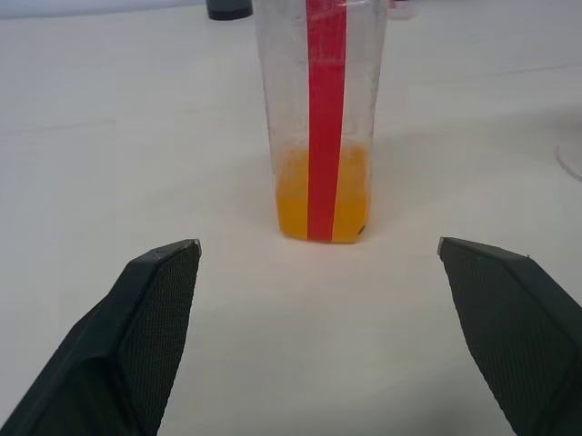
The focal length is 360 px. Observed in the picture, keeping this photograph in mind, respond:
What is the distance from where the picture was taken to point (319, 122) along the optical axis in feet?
0.463

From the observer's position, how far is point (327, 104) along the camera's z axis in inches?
5.38

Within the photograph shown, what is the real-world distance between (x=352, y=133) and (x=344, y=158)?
0.036ft

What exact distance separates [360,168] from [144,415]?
0.120 m

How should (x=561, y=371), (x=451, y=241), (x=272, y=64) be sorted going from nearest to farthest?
(x=561, y=371) → (x=451, y=241) → (x=272, y=64)

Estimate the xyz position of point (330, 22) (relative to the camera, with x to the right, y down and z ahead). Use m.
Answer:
(0.013, -0.067, 0.120)

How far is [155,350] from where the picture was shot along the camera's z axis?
0.229 ft

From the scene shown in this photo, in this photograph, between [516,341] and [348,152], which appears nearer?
[516,341]

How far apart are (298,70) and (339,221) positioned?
6.9 cm

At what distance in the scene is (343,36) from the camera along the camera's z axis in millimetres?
123

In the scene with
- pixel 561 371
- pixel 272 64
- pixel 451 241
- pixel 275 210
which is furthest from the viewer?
pixel 275 210

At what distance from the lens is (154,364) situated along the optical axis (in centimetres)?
6.9

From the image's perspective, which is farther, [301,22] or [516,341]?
[301,22]

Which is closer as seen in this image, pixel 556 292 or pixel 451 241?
pixel 556 292

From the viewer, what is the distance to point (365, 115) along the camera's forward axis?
14.2 cm

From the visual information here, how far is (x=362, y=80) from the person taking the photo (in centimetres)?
13.2

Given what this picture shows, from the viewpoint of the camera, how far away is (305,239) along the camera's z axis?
6.86 inches

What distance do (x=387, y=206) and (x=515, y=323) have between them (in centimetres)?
12.1

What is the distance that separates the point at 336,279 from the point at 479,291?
0.249 ft

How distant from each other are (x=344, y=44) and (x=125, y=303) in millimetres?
108

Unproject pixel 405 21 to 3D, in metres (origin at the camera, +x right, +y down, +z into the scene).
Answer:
(0.137, -0.240, 0.431)

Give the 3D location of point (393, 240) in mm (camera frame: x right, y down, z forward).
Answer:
(48, 10, 169)

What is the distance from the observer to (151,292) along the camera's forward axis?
70 mm
